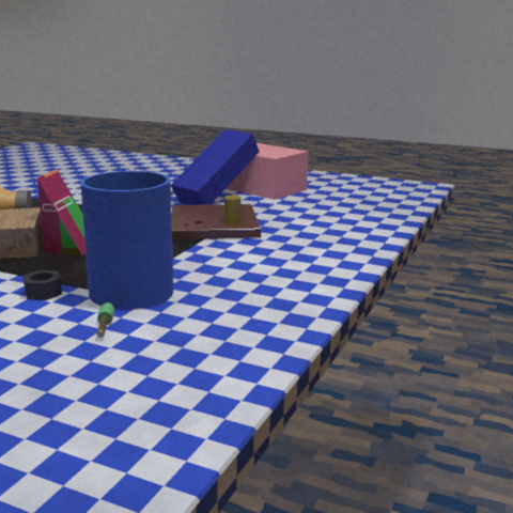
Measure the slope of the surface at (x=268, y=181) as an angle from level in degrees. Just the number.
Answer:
90
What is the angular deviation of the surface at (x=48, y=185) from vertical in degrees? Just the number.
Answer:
28
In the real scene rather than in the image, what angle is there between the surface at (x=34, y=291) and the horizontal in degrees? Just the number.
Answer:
90
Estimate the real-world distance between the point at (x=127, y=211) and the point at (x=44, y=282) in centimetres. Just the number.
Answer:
11.4
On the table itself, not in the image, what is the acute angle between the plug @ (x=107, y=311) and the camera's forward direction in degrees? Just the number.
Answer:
5
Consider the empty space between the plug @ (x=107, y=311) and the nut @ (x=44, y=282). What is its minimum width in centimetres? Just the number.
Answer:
6.3
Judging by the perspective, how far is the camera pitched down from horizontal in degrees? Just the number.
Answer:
19
